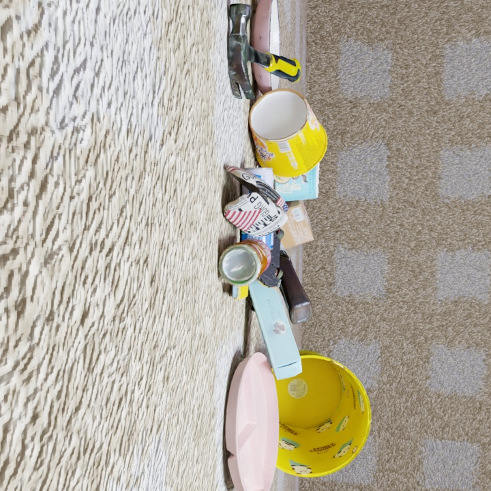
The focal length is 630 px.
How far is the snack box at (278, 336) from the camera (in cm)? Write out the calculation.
Opposite edges: (258, 280), (287, 378)
True span ≈ 18.0 cm
Span in pixels = sqrt((287 - 258)^2 + (378 - 280)^2) = 102 px
Depth = focal length * true span / span in pixels = 630 * 18.0 / 102 = 111.2 cm
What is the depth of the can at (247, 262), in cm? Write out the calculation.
Opposite edges: (218, 262), (270, 262)
True span ≈ 7.4 cm
Span in pixels = 270 - 218 = 52 px
Depth = focal length * true span / span in pixels = 630 * 7.4 / 52 = 89.7 cm
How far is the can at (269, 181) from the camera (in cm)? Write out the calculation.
Opposite edges: (258, 167), (256, 237)
True span ≈ 11.5 cm
Span in pixels = sqrt((258 - 256)^2 + (237 - 167)^2) = 70 px
Depth = focal length * true span / span in pixels = 630 * 11.5 / 70 = 103.5 cm
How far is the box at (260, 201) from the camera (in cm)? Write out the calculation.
Opposite edges: (223, 167), (287, 216)
True span ≈ 11.8 cm
Span in pixels = sqrt((287 - 223)^2 + (216 - 167)^2) = 81 px
Depth = focal length * true span / span in pixels = 630 * 11.8 / 81 = 91.8 cm
